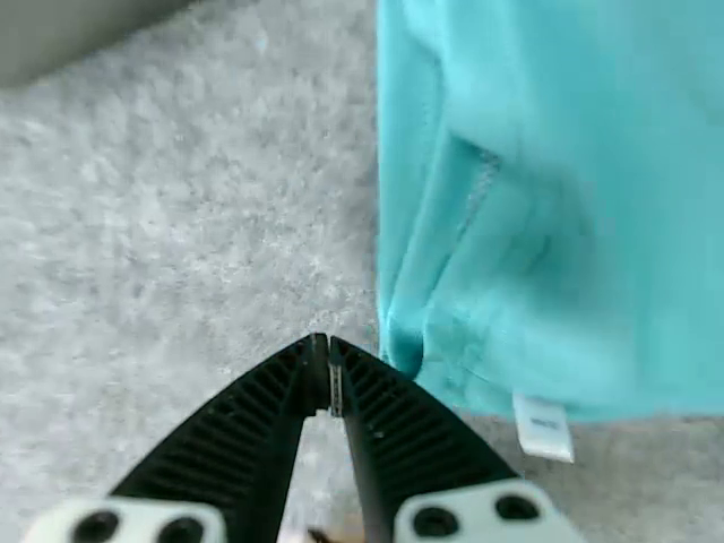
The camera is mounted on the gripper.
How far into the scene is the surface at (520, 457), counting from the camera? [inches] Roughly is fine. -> 7
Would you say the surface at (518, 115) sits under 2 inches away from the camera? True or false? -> False
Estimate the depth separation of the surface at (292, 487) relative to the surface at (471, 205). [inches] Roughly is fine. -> 2
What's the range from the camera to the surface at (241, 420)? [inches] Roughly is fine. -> 4
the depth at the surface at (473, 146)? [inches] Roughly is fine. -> 5
